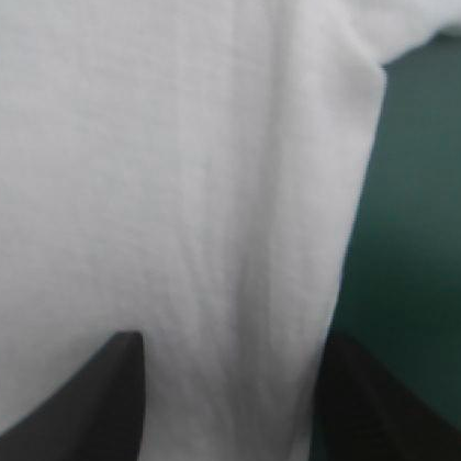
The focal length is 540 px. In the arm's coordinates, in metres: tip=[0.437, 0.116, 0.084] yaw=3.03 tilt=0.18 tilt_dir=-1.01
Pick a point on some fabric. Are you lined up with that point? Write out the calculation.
Fabric: pixel (105, 164)
Going straight down, the gripper lands at: (234, 372)
Offset right in the image ≈ -0.029 m
Offset up in the image ≈ 0.046 m
Image right, in the arm's axes = (cos(yaw), sin(yaw)) = (cos(3.03), sin(3.03)) = (-0.994, 0.111)
Image up, in the arm's axes = (-sin(yaw), cos(yaw)) = (-0.111, -0.994)
Move = offset right * image right + offset up * image up = -0.029 * (-0.994, 0.111) + 0.046 * (-0.111, -0.994) = (0.024, -0.049) m
Target = tip + move = (0.437, 0.116) + (0.024, -0.049) = (0.461, 0.067) m
Length of the move = sqrt(0.024^2 + (-0.049)^2) = 0.055 m
Lined up (within 0.02 m)? 0.055 >= 0.02, so no
